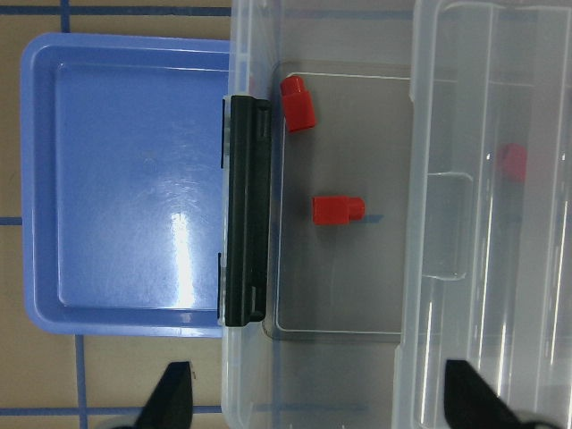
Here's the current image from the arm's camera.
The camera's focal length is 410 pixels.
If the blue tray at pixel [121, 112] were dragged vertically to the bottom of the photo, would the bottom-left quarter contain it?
yes
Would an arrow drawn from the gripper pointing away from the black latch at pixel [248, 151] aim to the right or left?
right
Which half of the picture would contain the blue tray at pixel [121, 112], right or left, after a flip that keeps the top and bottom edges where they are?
right
